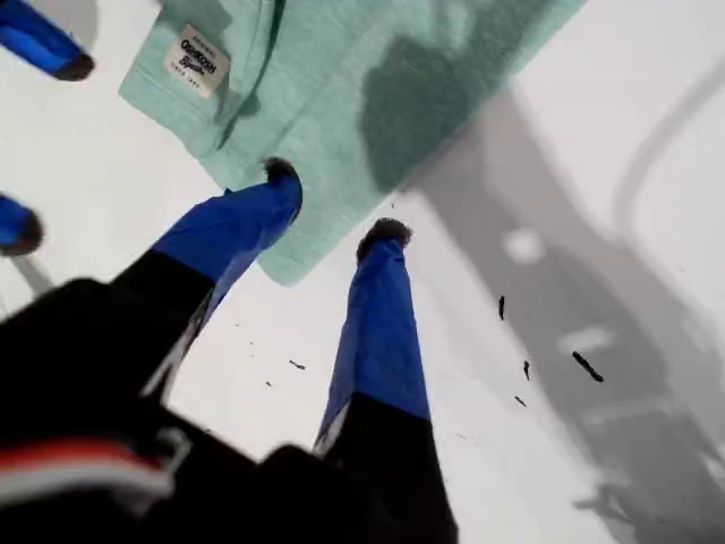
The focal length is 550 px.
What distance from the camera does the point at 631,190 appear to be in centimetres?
19.2

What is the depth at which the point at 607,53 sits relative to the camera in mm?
179

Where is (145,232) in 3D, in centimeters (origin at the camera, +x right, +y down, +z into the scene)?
(-13.0, -2.4, 34.1)

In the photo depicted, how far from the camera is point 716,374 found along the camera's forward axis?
0.202 meters

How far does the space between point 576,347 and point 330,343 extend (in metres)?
0.126

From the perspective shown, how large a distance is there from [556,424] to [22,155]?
0.370 metres

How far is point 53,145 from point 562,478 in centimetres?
34.8

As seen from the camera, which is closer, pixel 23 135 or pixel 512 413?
pixel 512 413

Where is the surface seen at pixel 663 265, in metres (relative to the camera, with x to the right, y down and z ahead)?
(0.107, -0.002, 0.196)

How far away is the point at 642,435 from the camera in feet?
0.740

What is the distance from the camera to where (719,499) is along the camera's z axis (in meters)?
0.219

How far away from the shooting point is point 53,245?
0.400m

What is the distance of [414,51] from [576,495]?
0.670ft

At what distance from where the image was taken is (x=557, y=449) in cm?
24.9

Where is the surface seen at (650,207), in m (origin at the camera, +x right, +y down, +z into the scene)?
(0.099, -0.022, 0.191)

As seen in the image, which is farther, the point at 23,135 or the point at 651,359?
the point at 23,135

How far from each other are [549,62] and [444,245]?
81 mm

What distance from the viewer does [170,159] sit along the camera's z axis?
30.4 centimetres

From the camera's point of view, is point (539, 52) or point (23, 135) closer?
point (539, 52)

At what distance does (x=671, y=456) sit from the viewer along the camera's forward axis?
22.3cm

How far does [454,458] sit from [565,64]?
0.625ft
